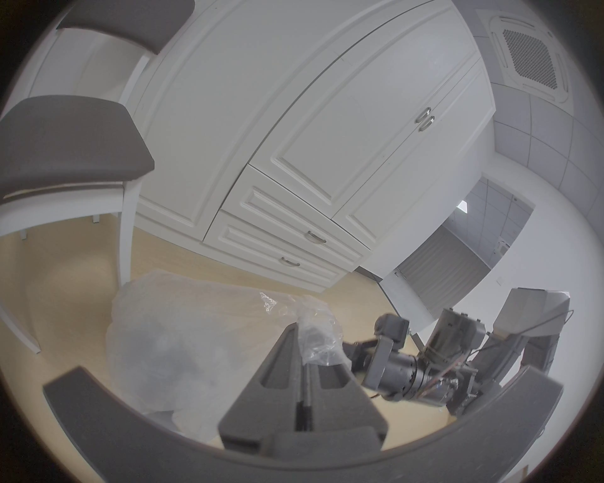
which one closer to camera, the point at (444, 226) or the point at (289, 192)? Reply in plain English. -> The nearer one is the point at (289, 192).
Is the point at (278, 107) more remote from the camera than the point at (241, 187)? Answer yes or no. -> no
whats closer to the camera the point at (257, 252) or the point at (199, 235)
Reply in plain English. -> The point at (199, 235) is closer to the camera.
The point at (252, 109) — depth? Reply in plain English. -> About 14.5 in.
